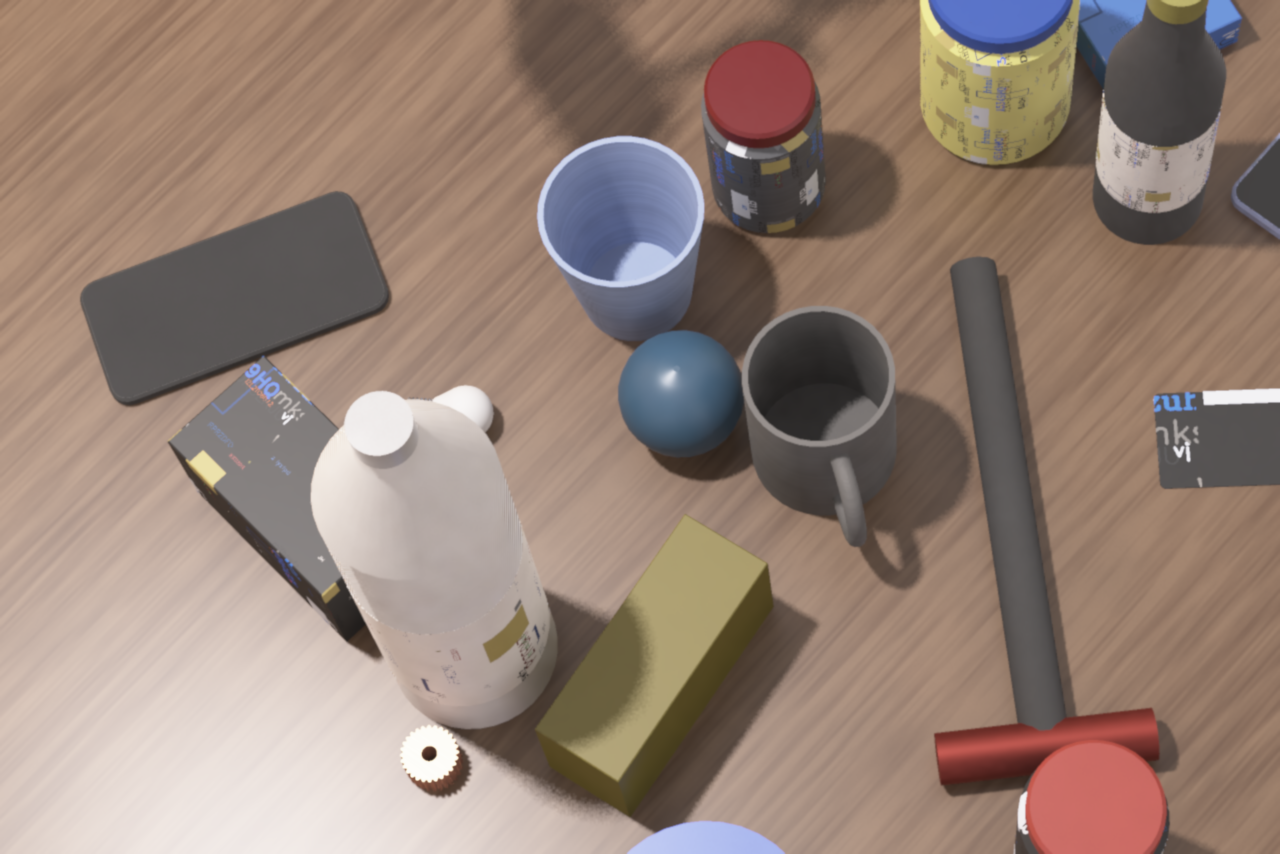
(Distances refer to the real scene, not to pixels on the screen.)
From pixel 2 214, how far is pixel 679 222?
389 mm

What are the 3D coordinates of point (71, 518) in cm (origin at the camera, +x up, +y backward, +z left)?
(-4.9, -167.9, 30.6)

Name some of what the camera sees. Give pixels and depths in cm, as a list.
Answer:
- mug [822, 399]: 166.5 cm
- bottle [1158, 124]: 156.0 cm

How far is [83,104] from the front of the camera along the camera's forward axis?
1776 mm

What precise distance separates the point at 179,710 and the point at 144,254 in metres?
0.27

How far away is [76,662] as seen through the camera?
1648 millimetres

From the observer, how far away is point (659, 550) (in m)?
1.57

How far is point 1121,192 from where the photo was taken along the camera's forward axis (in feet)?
5.39

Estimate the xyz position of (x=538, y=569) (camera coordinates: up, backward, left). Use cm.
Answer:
(-7.5, -164.6, 5.4)

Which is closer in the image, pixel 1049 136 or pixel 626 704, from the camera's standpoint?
pixel 626 704

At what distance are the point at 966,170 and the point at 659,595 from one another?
32.0 centimetres

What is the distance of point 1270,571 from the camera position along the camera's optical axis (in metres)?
1.61

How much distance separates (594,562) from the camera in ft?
5.40

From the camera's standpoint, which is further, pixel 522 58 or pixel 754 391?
pixel 522 58

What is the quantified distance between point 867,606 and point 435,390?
10.40 inches

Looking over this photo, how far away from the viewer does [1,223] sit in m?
1.75

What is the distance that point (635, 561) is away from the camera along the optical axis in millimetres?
1643

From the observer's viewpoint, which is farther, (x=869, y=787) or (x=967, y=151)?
(x=967, y=151)
